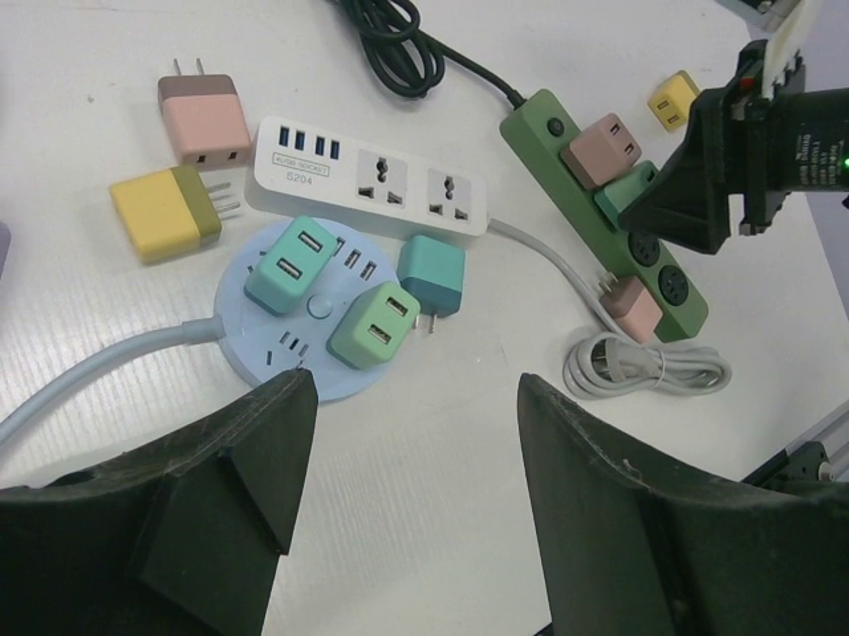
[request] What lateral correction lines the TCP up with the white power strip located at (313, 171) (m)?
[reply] left by 0.067 m
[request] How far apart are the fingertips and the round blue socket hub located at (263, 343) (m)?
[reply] 0.155 m
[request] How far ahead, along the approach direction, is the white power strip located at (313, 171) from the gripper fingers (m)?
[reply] 0.181 m
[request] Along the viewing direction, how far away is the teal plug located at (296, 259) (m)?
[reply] 0.249 m
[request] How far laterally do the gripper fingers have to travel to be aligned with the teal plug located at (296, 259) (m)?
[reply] left by 0.061 m
